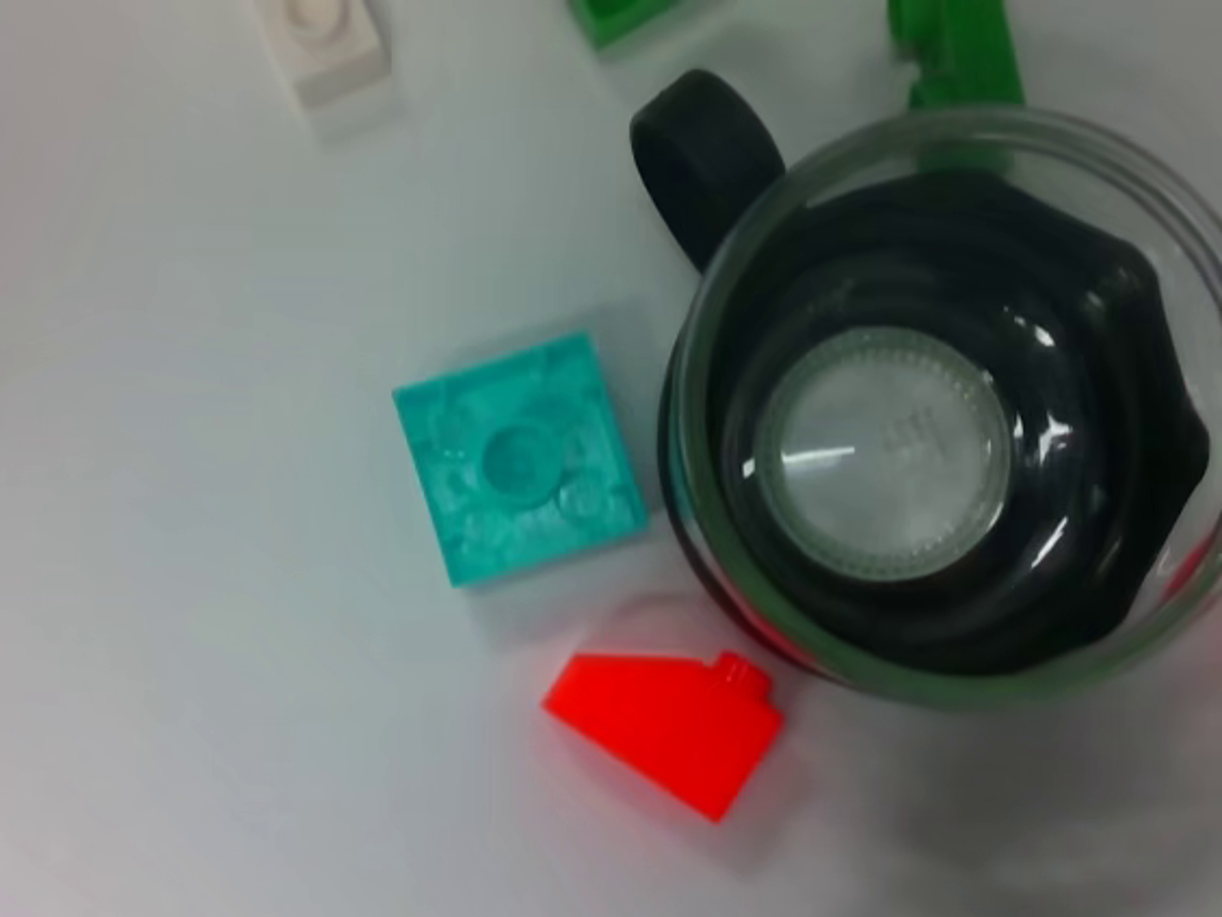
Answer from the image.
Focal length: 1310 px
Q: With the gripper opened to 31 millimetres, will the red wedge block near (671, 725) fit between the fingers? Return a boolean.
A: True
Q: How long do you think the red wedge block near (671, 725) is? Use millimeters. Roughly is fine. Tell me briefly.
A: Maybe 30 millimetres.
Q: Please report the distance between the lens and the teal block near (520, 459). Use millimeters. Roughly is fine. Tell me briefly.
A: Depth: 209 millimetres.
